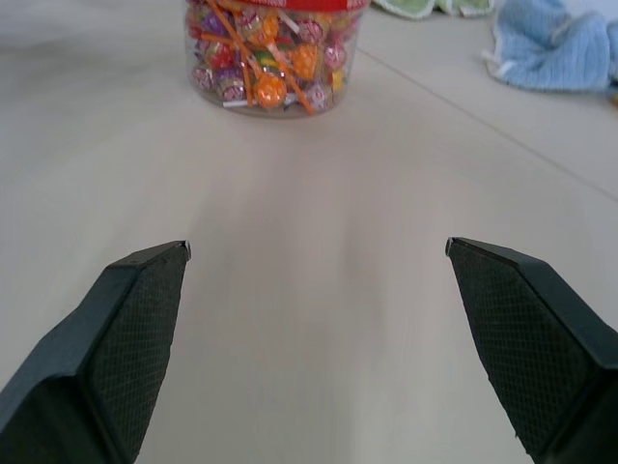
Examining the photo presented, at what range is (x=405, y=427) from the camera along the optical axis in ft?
0.42

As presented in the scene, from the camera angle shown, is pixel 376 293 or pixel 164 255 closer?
pixel 164 255

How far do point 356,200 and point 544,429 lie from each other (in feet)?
0.52

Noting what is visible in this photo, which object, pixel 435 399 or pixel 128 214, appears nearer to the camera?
pixel 435 399

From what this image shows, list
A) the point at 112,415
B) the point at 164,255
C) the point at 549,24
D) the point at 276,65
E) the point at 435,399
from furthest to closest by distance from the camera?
the point at 549,24, the point at 276,65, the point at 435,399, the point at 164,255, the point at 112,415

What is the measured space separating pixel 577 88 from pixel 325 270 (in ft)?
1.24

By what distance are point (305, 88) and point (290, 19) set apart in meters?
0.05

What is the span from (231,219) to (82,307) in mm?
126

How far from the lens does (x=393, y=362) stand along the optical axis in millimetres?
147

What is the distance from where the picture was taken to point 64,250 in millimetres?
162

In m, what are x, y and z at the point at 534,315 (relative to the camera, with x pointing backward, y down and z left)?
(-0.068, 0.016, -0.042)

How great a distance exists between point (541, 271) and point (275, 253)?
0.12 m

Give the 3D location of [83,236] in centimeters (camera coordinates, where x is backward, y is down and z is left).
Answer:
(-16.9, 0.3, 9.8)

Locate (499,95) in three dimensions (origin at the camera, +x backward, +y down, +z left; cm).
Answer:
(-35.6, -12.6, -18.7)

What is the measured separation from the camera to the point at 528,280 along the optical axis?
0.231 feet

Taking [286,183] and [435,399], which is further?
[286,183]

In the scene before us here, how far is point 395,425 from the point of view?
0.425ft

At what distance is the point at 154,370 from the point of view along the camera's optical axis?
0.08 meters

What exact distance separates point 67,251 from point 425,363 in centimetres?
15.5

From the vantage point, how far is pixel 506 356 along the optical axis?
2.97 inches

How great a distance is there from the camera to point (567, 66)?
382mm

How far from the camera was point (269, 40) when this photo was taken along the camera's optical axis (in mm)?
236

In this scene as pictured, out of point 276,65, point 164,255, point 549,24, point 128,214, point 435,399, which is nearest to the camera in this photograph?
point 164,255
